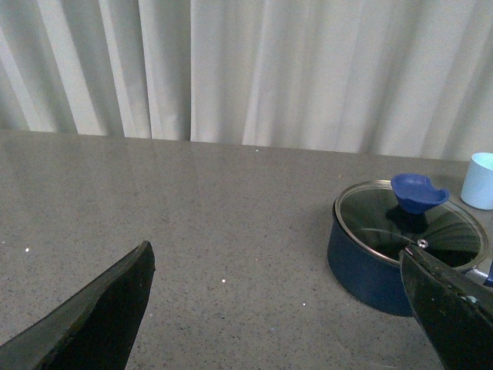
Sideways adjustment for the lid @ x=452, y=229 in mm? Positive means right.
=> 245
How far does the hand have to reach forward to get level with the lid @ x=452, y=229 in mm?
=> 222
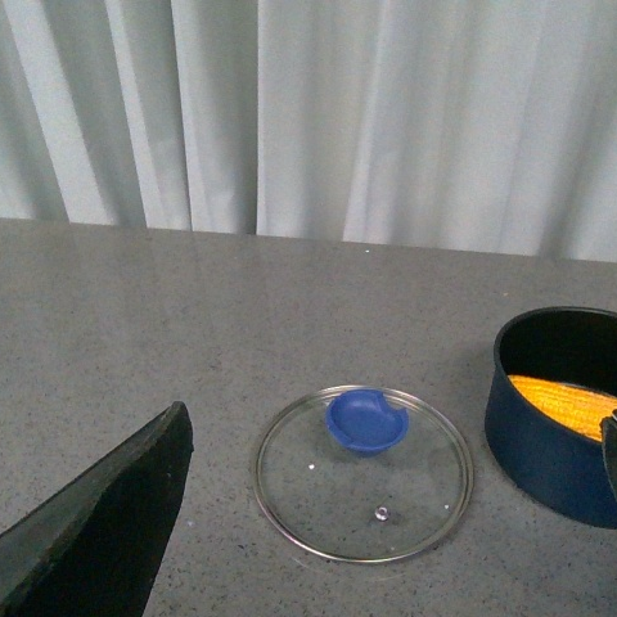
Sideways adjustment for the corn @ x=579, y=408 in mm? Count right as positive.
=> 180
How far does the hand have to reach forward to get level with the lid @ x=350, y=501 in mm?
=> 178
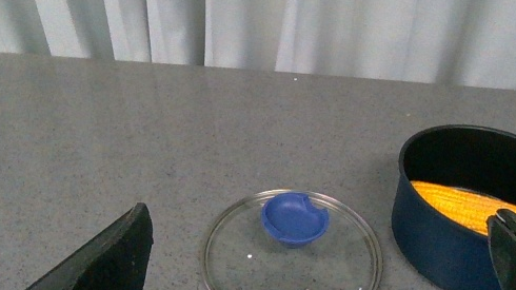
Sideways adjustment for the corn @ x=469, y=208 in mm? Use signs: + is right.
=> 178
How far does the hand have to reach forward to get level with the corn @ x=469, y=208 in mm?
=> 237
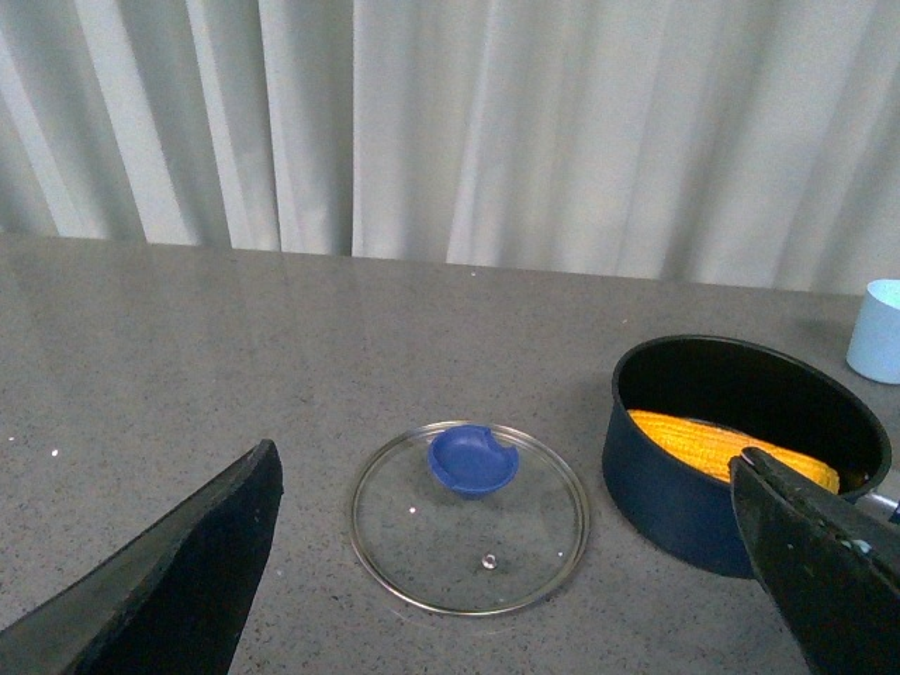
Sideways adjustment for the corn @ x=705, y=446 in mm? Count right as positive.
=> 180
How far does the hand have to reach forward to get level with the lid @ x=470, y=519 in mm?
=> 203
